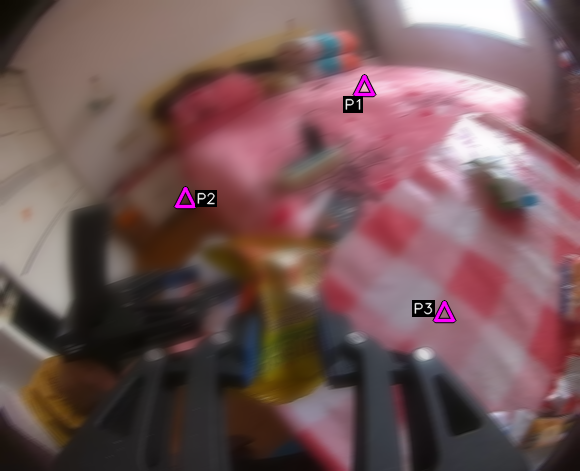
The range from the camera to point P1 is 95.6cm.
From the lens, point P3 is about 15.2cm away.
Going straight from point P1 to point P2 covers 151.1cm.
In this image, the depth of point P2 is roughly 164.0cm.
